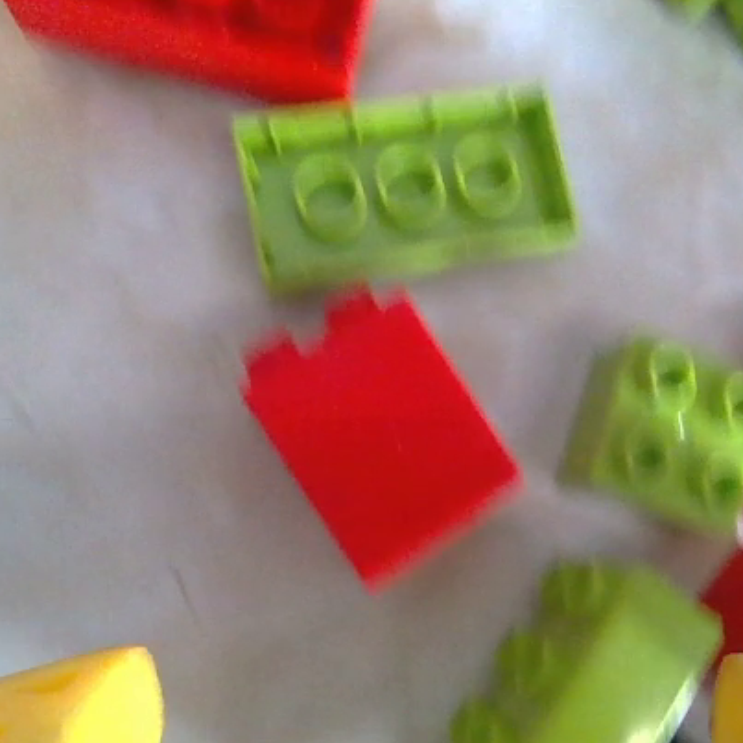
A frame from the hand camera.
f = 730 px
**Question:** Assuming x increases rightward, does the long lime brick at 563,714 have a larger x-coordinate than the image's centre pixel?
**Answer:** yes

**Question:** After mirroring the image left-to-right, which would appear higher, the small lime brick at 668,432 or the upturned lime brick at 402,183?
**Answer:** the upturned lime brick

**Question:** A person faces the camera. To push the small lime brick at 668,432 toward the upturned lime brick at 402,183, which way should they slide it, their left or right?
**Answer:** right

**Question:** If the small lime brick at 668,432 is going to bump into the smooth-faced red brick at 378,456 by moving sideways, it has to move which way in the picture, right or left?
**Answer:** left

